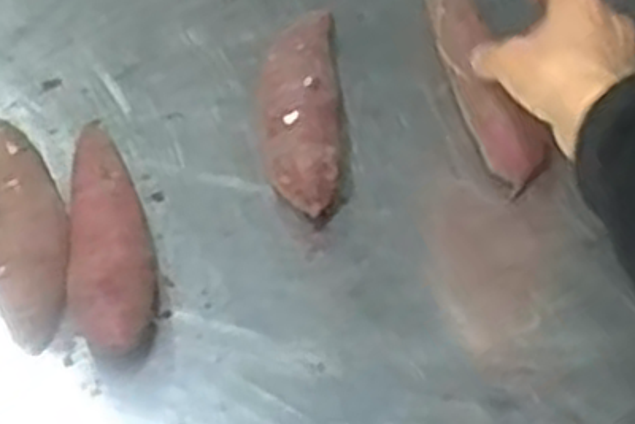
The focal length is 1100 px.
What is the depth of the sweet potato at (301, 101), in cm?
68.4
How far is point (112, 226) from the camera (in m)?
0.610
